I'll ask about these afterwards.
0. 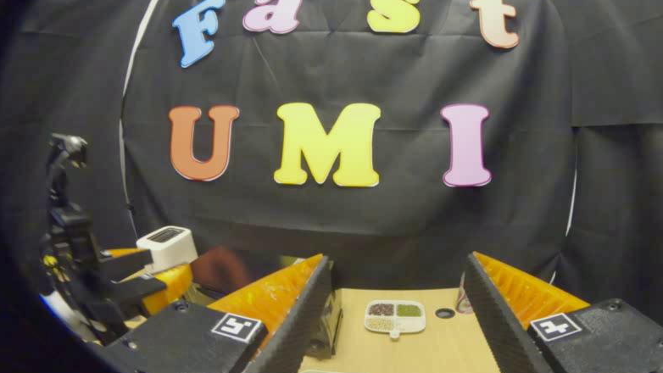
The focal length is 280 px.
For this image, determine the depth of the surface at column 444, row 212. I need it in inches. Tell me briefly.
Roughly 32.8 inches.
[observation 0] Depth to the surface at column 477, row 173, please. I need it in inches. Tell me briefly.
Close to 31.2 inches.
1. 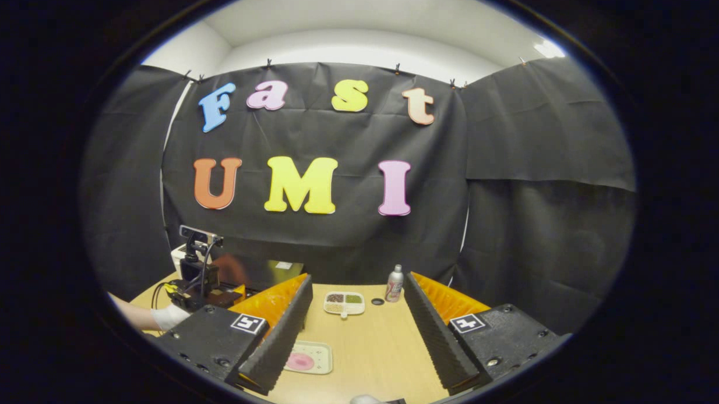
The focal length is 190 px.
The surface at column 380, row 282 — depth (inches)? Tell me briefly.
Looks like 36.1 inches.
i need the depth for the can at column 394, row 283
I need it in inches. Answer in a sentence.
That's 25.7 inches.
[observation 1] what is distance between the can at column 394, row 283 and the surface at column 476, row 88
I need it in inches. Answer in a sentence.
That's roughly 54.4 inches.
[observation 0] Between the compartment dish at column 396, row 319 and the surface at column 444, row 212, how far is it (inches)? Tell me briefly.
About 16.8 inches, straight-line.
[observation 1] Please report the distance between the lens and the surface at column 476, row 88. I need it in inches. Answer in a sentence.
It's 31.9 inches away.
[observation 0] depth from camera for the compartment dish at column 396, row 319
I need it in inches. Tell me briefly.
Approximately 24.5 inches.
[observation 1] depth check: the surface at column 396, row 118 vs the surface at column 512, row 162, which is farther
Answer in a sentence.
The surface at column 396, row 118 is further.
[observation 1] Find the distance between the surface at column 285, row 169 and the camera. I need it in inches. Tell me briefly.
33.8 inches, roughly.
